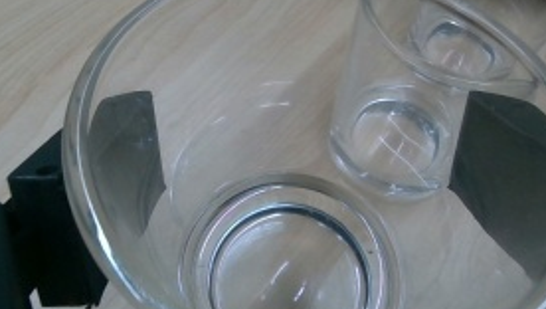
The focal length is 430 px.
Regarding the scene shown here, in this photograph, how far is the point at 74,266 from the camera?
0.079m

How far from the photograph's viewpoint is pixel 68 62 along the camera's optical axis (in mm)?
225

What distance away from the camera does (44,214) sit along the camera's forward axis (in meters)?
0.074

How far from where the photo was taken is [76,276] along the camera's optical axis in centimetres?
8.0

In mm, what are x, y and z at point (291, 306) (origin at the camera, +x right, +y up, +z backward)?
(7, -55, -158)

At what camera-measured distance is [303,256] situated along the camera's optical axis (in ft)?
0.554

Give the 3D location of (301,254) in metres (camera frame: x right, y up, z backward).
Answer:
(0.011, -0.039, -0.169)

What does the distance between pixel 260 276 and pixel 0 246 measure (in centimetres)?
11.1

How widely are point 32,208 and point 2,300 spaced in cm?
2.2

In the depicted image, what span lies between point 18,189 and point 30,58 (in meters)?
0.183

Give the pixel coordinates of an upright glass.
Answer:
(327, 183)

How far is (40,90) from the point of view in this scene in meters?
0.213

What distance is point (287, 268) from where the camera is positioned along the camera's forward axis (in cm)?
16.7

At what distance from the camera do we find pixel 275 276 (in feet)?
0.541

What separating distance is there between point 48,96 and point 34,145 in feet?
0.097
